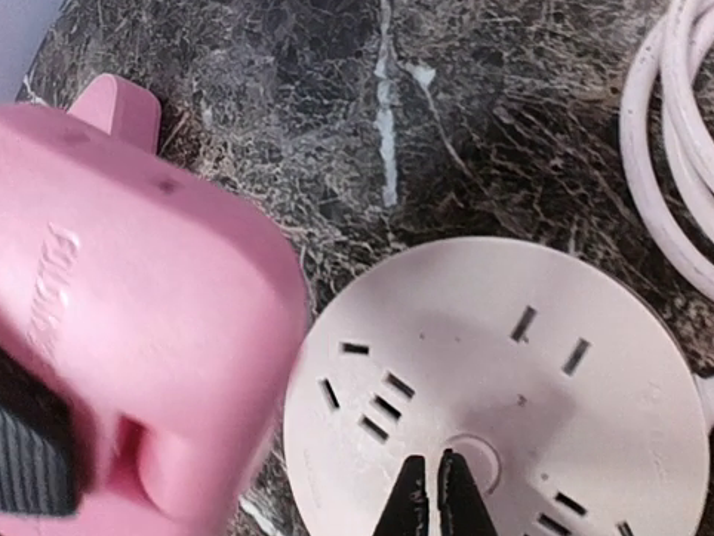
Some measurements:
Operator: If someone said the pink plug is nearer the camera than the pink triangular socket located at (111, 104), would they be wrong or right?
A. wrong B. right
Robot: B
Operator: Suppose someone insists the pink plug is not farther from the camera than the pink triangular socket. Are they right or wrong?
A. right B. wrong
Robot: A
